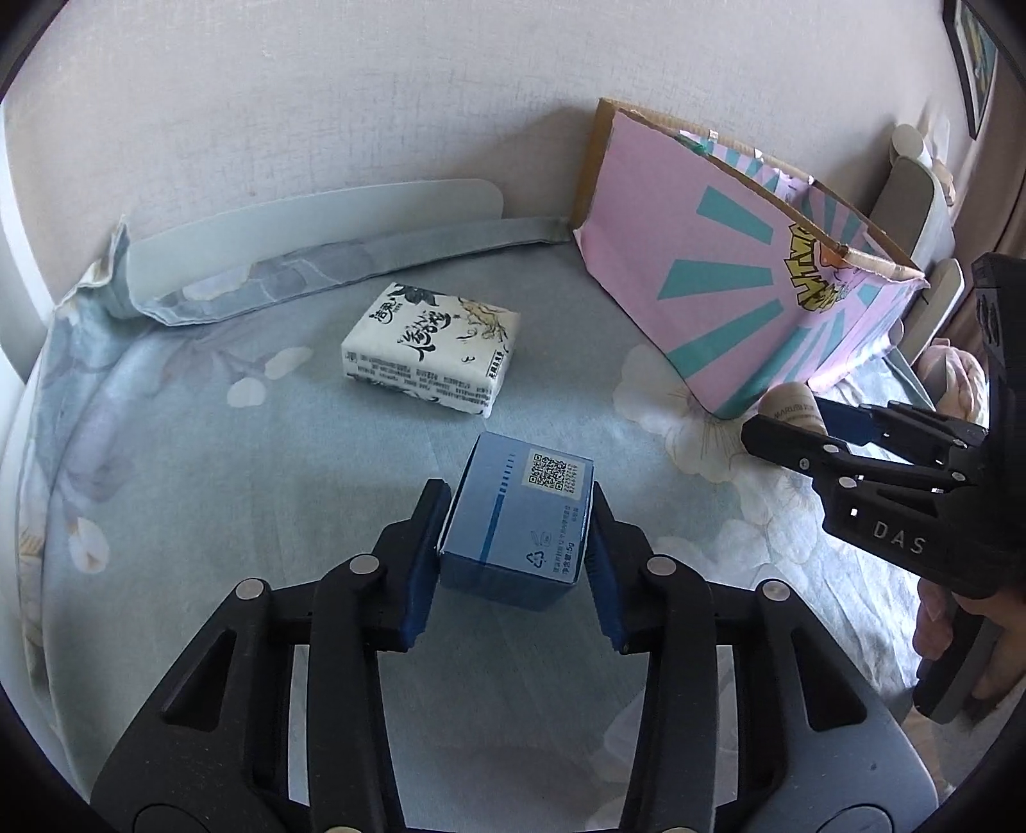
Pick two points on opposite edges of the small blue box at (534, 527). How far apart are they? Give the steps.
True size ≈ 3.6 cm
Opposite edges: (451, 504), (585, 542)
Apparent size = sqrt((585 - 451)^2 + (542 - 504)^2) = 139 px
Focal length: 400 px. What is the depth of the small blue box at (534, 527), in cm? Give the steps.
Distance = focal length * true size / apparent size = 400 * 3.6 / 139 = 10.4 cm
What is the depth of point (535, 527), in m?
0.098
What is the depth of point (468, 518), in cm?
9.7
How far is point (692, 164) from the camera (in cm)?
15.1
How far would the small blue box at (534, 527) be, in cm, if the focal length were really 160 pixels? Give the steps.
Distance = focal length * true size / apparent size = 160 * 3.6 / 139 = 4.1 cm
